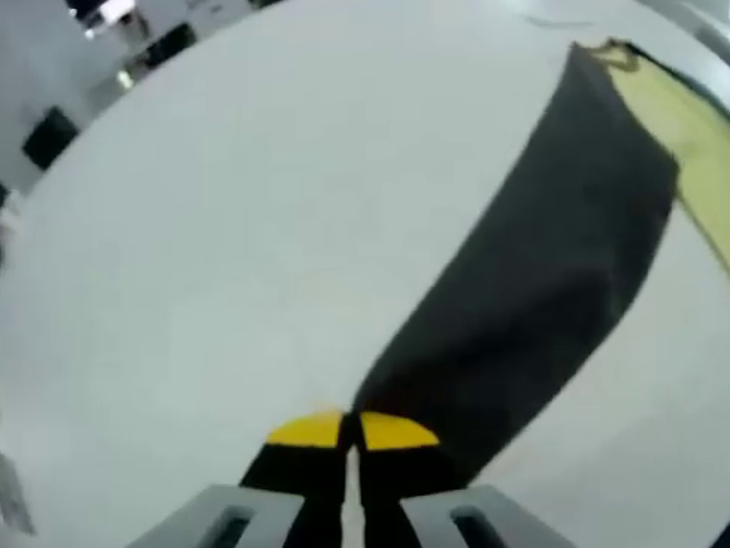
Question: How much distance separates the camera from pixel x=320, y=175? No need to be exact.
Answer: 23 cm

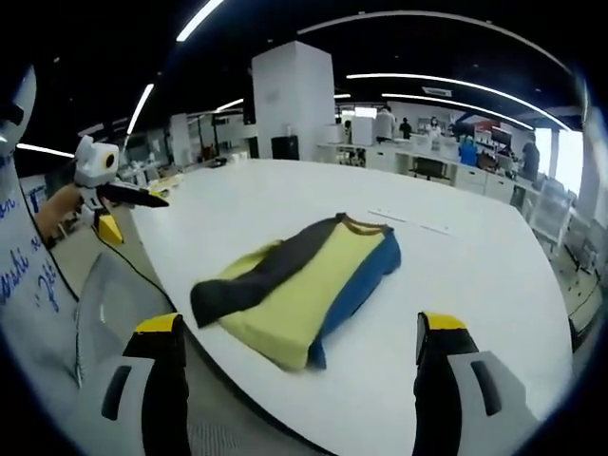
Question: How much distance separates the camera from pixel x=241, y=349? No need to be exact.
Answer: 24 cm

